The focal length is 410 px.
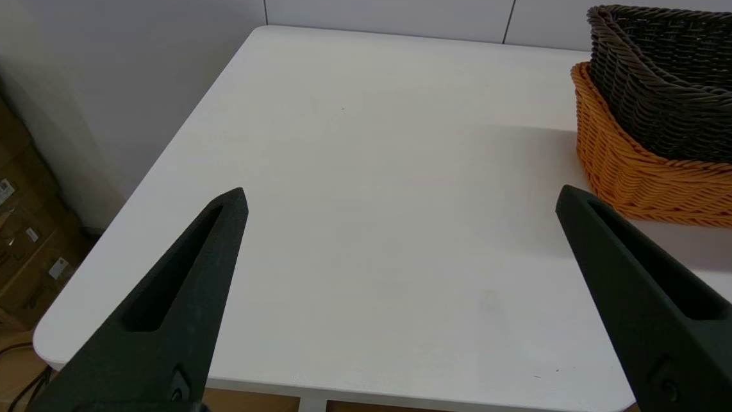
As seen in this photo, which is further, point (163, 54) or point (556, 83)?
point (163, 54)

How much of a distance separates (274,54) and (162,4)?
0.760 feet

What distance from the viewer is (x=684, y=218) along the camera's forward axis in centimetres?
39.2

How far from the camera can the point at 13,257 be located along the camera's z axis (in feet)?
2.933

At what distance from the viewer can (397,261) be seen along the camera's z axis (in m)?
0.351

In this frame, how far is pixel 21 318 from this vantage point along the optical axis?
3.050ft

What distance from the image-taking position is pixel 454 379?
0.278 metres

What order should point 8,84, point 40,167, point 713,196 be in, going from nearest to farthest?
point 713,196
point 8,84
point 40,167

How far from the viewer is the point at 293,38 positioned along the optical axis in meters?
0.655

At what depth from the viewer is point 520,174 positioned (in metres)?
0.447

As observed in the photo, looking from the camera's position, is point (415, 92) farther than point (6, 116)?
No

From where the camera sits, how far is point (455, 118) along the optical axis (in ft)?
1.710

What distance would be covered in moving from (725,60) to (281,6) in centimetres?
60.9

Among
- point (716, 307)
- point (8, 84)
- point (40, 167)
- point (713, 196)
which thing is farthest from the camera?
point (40, 167)

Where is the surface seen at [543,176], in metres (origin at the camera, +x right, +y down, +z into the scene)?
(0.195, -0.032, 0.447)

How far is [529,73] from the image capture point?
624 mm

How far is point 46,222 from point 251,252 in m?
0.894

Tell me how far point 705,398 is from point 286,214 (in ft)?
1.129

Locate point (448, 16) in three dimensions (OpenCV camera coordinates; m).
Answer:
(0.133, -0.304, 0.668)

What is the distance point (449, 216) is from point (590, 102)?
0.187 m

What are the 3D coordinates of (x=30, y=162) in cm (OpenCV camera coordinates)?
(-72.7, -9.4, 91.2)

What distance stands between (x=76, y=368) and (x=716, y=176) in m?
0.446

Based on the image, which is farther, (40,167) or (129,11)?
(40,167)
